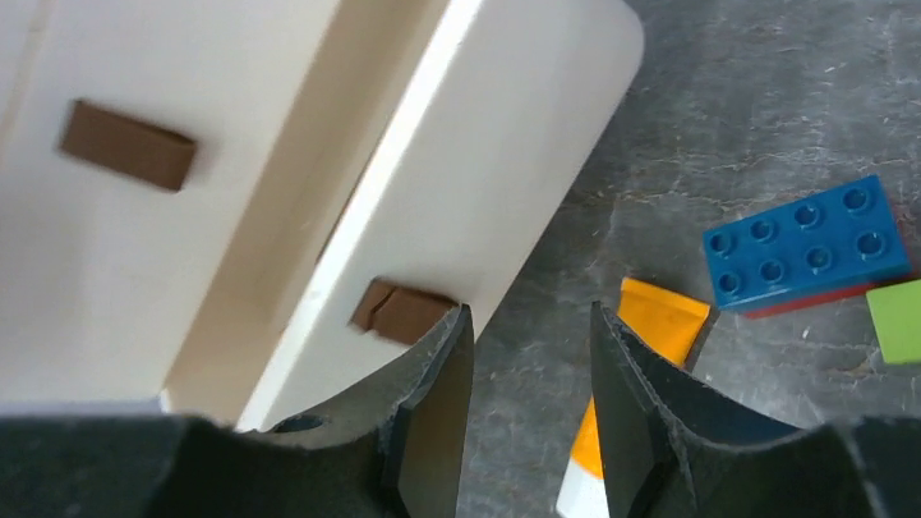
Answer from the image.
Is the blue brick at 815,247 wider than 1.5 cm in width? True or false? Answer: true
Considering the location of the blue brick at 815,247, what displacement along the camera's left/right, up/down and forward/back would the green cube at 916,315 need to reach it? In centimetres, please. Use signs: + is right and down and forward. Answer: -2.9, -2.2, +0.9
